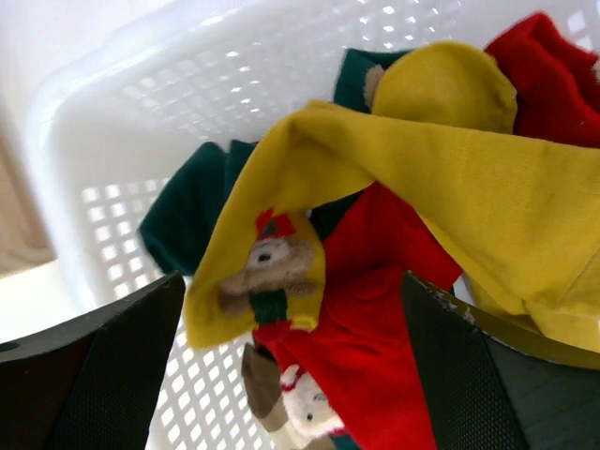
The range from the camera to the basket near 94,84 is 6.5in.
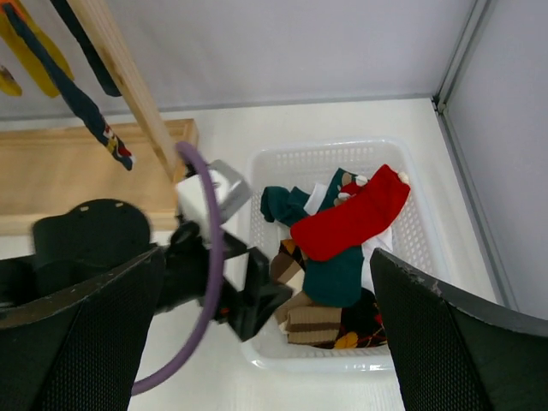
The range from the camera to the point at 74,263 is 7.7in.
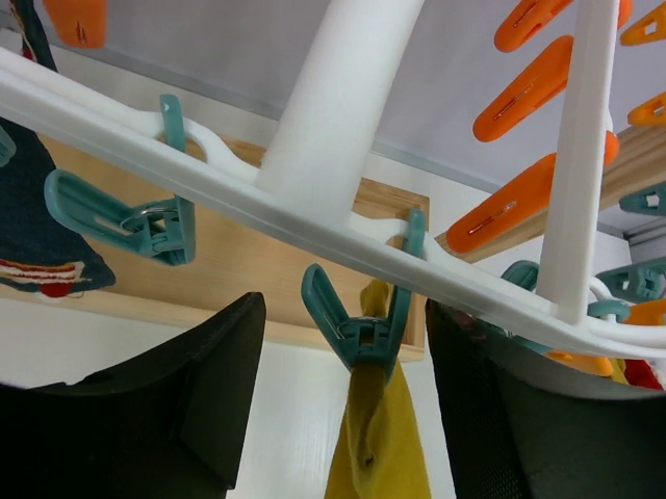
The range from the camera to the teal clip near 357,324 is 5.1in.
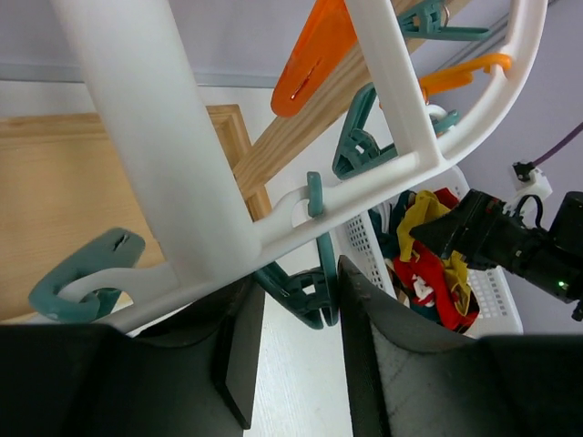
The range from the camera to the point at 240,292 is 4.1in.
